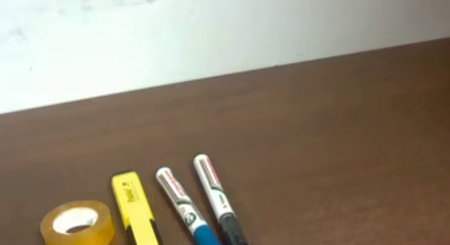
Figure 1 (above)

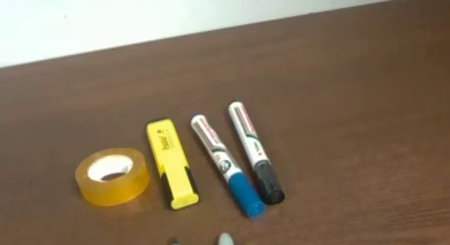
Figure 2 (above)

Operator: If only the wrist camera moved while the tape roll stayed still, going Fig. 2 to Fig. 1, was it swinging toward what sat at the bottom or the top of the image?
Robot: the top
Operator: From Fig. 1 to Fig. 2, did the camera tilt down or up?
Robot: down
